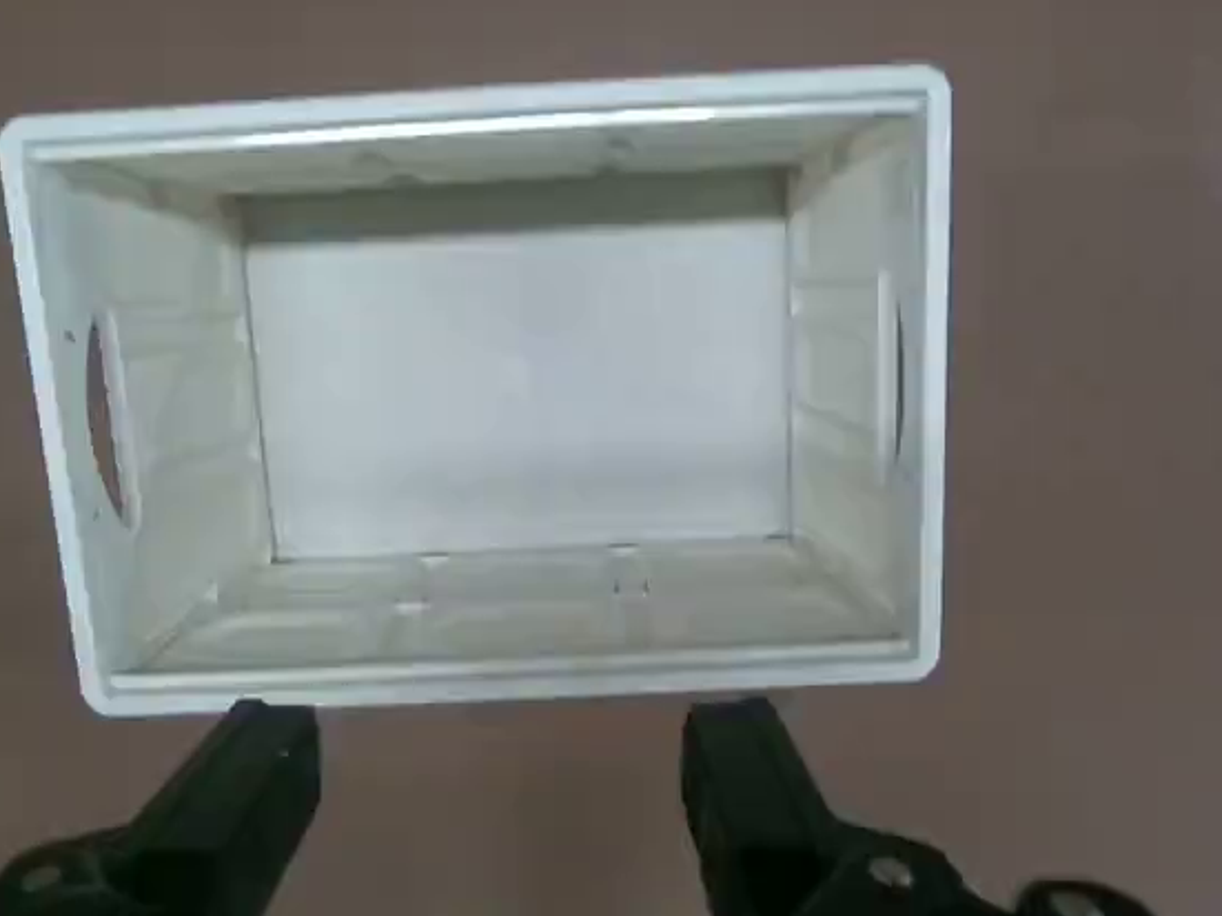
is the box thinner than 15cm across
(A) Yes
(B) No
B
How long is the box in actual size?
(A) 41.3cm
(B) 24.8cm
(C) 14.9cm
A
